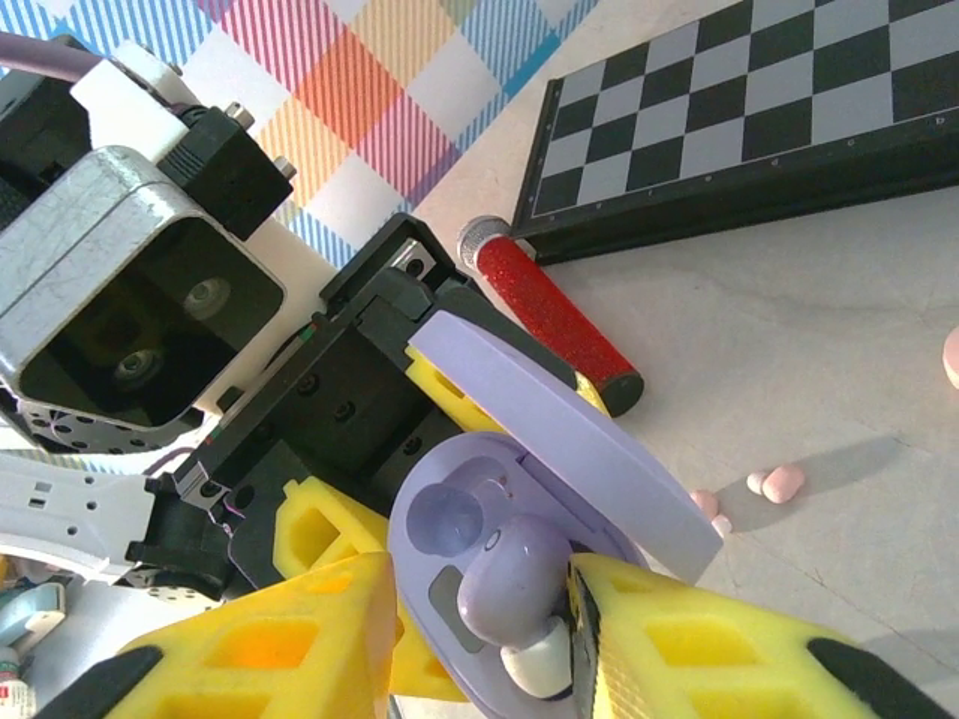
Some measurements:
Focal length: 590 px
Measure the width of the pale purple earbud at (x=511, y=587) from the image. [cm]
1.5 centimetres
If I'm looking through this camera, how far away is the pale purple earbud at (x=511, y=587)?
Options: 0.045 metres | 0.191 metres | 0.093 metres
0.093 metres
